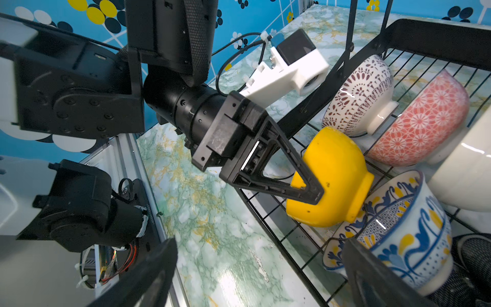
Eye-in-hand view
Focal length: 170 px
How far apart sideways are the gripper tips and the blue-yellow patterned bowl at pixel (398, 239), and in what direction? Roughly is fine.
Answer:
Right: 9 cm
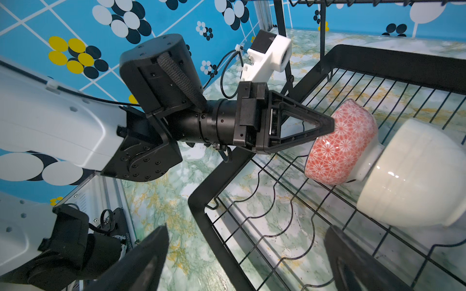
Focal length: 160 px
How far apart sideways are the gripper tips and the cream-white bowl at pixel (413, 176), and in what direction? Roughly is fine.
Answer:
Right: 15 cm
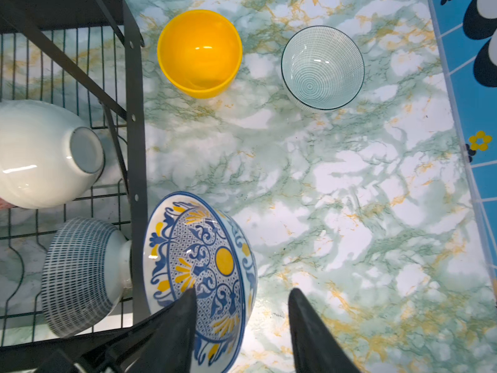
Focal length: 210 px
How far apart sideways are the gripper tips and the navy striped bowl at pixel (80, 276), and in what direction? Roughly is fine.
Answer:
Left: 15 cm
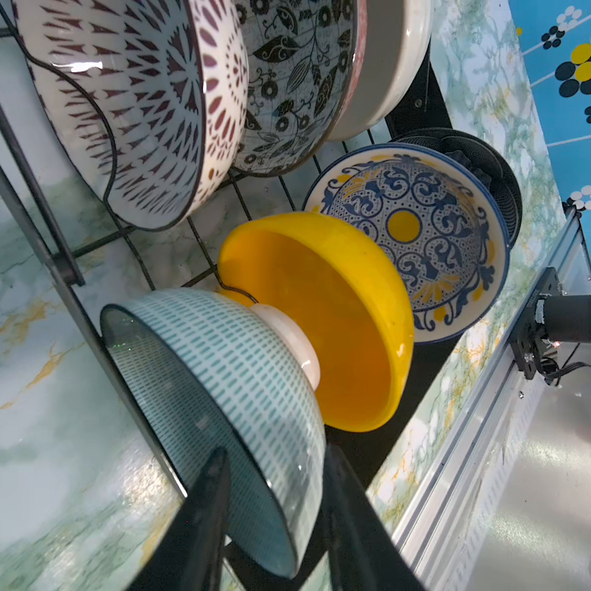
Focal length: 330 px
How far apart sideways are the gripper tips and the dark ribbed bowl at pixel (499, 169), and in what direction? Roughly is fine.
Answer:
Right: 14 cm
